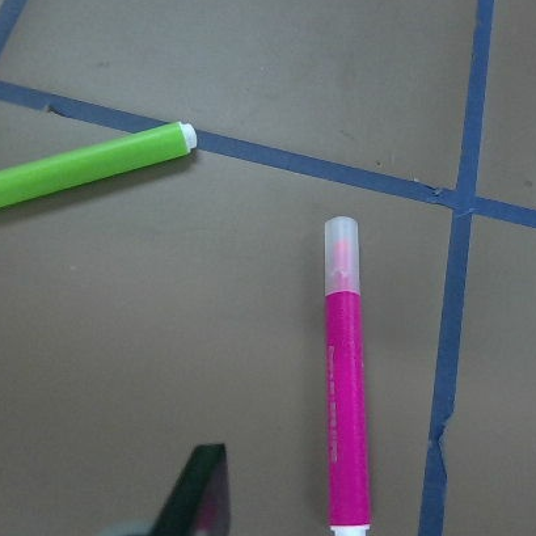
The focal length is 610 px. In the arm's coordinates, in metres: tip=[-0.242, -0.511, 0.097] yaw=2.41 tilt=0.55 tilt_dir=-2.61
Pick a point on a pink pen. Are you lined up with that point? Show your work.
Pink pen: pixel (345, 351)
Going straight down, the gripper lands at: (337, 479)
Gap right in the image ~ 0.003 m
Gap up in the image ~ 0.050 m
Image right, in the arm's axes = (cos(yaw), sin(yaw)) = (cos(2.41), sin(2.41)) = (-0.744, 0.668)
Image up, in the arm's axes = (-sin(yaw), cos(yaw)) = (-0.668, -0.744)
Move = gap right * image right + gap up * image up = 0.003 * (-0.744, 0.668) + 0.050 * (-0.668, -0.744) = (-0.036, -0.035) m
New position = tip + move = (-0.242, -0.511) + (-0.036, -0.035) = (-0.278, -0.546) m
Length of the move = sqrt((-0.036)**2 + (-0.035)**2) = 0.050 m
Lined up (within 0.02 m)? 0.050 >= 0.02, so no
